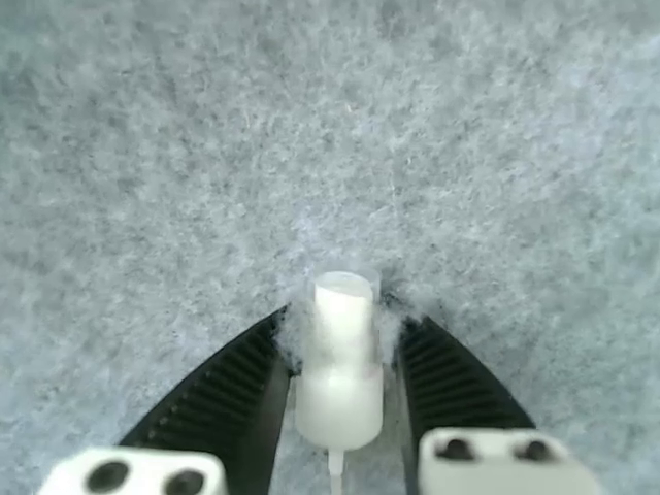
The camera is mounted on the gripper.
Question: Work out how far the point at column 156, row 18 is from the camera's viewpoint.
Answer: About 0.104 m.

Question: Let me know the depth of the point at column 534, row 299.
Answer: About 0.123 m.

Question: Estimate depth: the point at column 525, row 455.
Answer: About 0.071 m.

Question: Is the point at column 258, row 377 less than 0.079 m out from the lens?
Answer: No.

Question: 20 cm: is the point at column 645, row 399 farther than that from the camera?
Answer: No.

